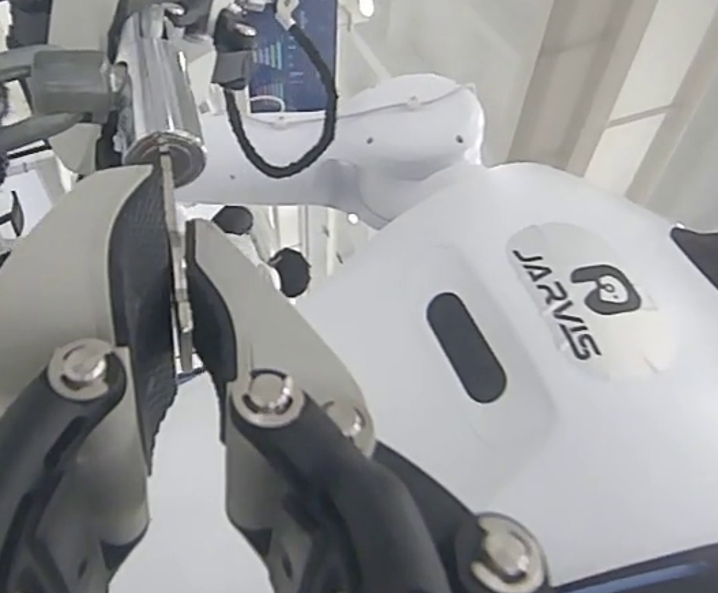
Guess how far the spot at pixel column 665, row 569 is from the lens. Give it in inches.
14.4 inches

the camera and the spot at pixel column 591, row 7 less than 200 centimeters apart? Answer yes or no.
no

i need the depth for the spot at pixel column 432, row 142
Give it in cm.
56.0 centimeters

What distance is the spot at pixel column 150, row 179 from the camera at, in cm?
11.7 centimeters

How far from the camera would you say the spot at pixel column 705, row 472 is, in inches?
14.3 inches

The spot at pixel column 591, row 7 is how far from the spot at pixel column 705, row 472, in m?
4.625 meters

